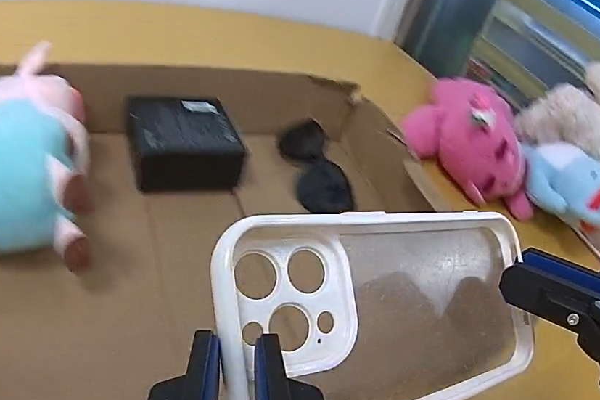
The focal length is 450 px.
[request] After spinning the image half a turn, is the black case near 188,139 on the left-hand side?
[reply] no
[request] Would you be wrong to say the open cardboard box near 104,346 is in neither the centre nor the left of the picture?
[reply] yes
